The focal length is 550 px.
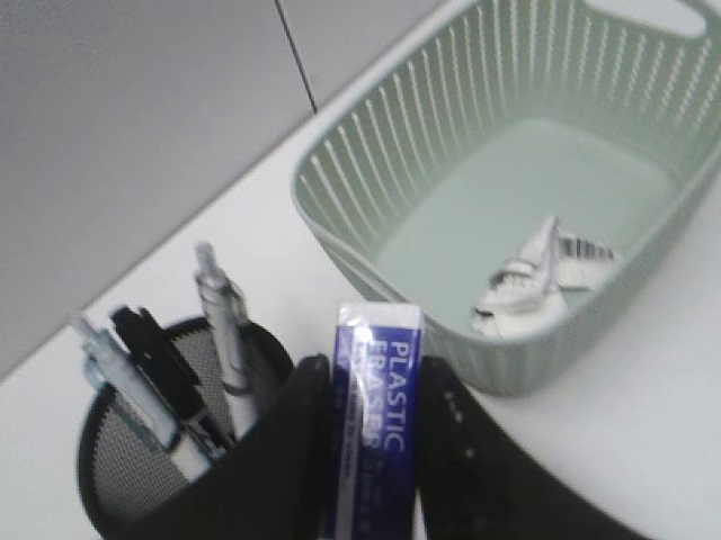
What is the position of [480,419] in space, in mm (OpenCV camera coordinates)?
(19, 28, 90)

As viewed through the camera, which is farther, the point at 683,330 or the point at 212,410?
the point at 683,330

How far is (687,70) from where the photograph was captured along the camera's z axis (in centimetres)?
27.7

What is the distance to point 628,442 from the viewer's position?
9.81 inches

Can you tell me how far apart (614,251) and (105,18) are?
0.958 feet

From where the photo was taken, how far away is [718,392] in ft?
0.827

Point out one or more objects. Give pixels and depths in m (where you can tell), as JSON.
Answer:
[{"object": "waste paper", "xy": [535, 276], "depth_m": 0.271}, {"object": "basket", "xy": [339, 225], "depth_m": 0.301}, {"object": "blue-sleeved eraser", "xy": [377, 394], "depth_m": 0.101}, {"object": "black mesh pen holder", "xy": [125, 451]}]

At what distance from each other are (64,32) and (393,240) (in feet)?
0.668

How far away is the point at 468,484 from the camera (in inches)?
2.87

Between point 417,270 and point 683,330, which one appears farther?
point 417,270

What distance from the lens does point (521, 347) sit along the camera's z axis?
19.5 centimetres

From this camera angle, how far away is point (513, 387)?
0.806 ft

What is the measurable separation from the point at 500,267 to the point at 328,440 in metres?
0.229

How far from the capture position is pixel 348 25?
1.330 feet

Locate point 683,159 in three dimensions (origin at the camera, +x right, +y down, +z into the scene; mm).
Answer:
(179, -50, 311)

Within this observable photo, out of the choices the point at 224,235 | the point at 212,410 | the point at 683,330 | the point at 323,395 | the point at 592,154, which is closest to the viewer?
the point at 323,395

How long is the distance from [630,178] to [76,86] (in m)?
0.311

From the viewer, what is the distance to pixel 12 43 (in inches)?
10.34
